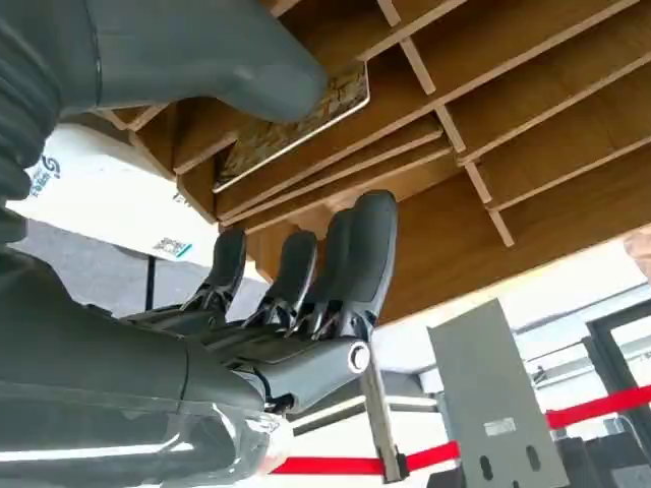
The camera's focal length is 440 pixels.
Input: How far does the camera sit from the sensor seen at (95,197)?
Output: 26.0 cm
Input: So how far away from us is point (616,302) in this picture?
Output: 294.1 cm
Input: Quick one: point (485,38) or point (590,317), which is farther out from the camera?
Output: point (590,317)
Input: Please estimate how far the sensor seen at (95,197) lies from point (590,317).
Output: 337.8 cm
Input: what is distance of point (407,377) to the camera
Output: 359.1 cm
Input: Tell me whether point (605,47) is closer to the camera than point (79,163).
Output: yes
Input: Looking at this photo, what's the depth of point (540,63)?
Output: 15.5 cm
